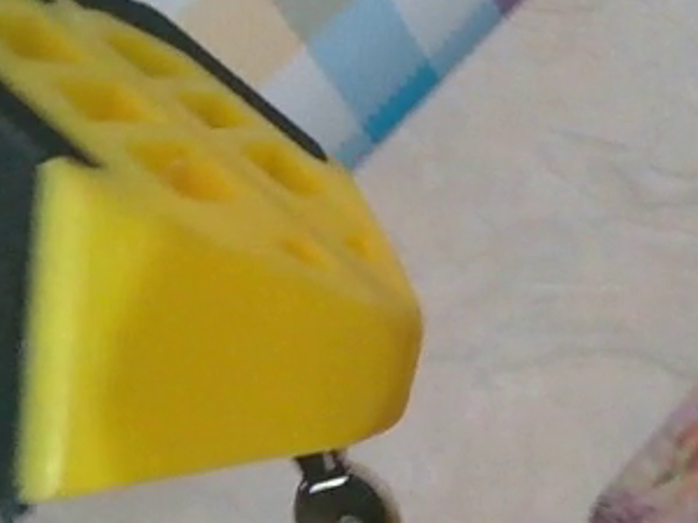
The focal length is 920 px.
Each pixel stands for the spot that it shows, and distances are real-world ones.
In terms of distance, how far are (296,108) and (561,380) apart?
0.404 m

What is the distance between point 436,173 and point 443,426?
239 millimetres

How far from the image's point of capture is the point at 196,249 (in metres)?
0.087

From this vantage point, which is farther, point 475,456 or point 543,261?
point 543,261

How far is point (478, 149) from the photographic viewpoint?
26.45 inches

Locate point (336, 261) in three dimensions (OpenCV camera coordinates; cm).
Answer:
(-0.1, 0.0, 9.8)

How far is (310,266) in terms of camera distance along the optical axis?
0.309 feet

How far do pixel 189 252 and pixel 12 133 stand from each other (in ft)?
0.060

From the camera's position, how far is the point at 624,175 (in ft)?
1.834

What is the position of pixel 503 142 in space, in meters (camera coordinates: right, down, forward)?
(0.111, -0.083, 0.659)

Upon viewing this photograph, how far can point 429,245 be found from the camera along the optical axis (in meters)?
0.626

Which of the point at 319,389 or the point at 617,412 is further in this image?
the point at 617,412

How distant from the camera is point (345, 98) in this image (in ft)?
2.677

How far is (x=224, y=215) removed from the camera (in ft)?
0.310

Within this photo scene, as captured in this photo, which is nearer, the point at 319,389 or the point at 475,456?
the point at 319,389

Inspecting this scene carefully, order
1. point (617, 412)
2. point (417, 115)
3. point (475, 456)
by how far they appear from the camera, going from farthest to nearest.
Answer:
point (417, 115) > point (475, 456) > point (617, 412)

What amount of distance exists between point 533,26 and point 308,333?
2.288ft

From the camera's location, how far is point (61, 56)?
0.107 m

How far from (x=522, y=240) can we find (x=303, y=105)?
294 mm

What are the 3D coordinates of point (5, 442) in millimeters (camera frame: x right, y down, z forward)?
(-34, 18, 91)

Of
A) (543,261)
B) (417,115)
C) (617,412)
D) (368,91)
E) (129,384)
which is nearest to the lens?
(129,384)

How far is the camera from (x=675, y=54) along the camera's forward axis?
61.4 cm

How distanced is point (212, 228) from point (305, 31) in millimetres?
718
